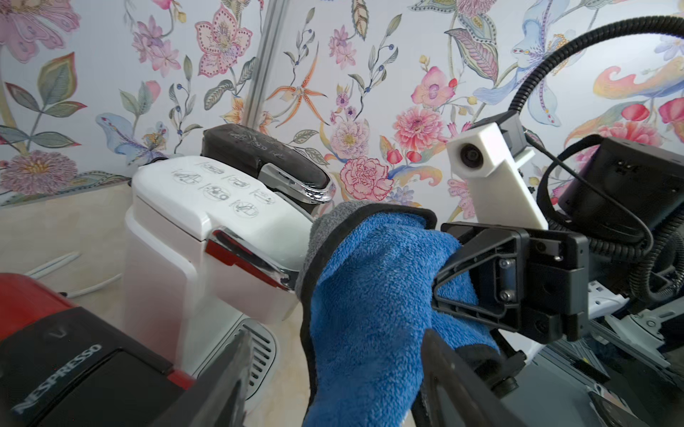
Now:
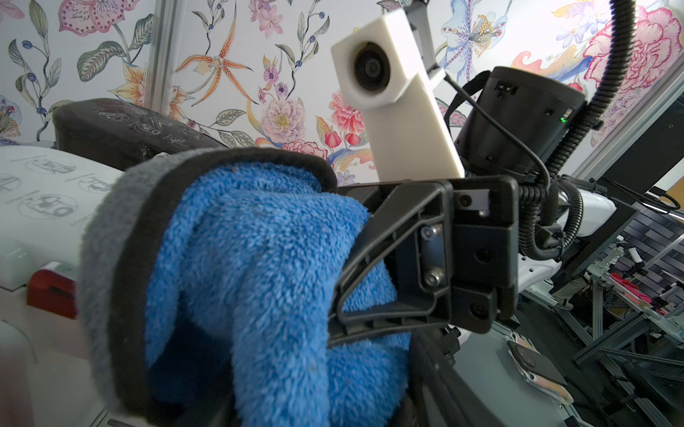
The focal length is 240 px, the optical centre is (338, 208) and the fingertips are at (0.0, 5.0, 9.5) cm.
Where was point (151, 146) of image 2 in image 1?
[261, 158]
